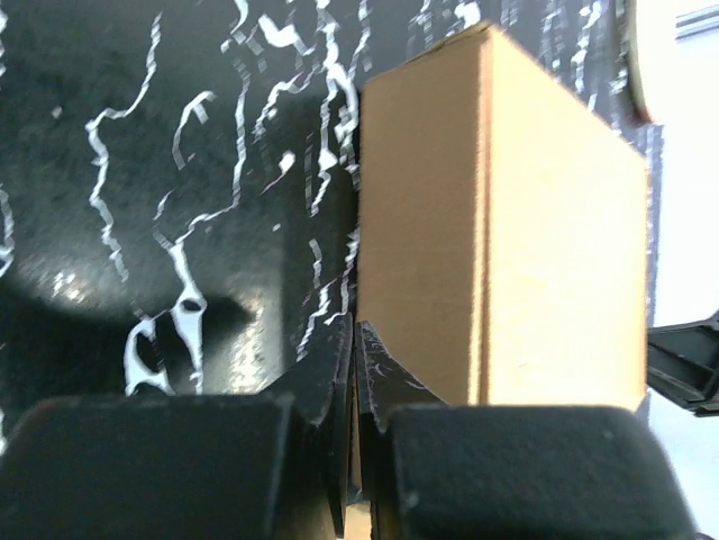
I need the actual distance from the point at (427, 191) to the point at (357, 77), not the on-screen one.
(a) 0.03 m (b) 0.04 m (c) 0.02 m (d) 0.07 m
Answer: (d) 0.07 m
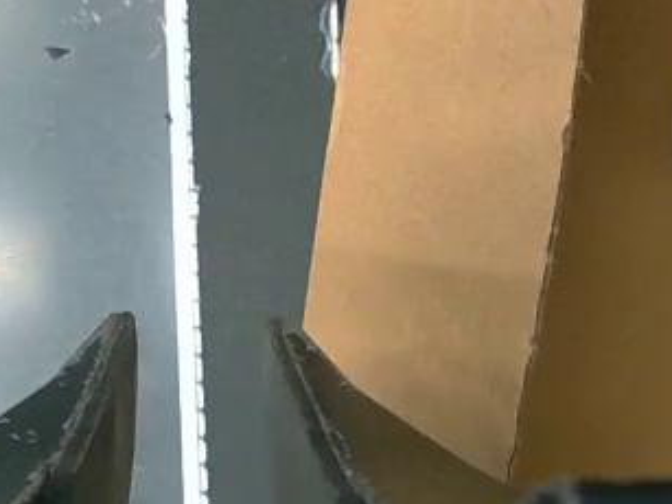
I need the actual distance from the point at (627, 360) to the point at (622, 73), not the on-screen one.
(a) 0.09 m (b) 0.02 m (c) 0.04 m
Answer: (a) 0.09 m
